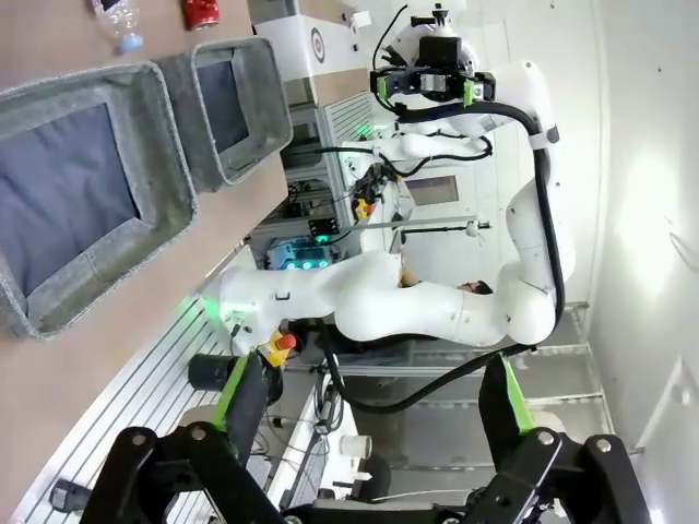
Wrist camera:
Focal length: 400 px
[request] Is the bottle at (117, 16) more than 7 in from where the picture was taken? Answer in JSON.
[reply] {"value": true}
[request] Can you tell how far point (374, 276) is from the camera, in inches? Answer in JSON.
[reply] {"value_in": 30.9}
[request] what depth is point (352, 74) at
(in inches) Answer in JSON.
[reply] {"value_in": 86.2}
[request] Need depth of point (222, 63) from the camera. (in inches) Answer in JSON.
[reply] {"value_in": 25.5}
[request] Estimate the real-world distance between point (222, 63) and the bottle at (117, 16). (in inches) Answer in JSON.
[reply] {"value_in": 11.7}
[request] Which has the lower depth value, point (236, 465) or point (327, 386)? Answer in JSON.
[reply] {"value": "point (236, 465)"}
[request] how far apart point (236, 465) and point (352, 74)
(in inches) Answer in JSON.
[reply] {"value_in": 95.4}
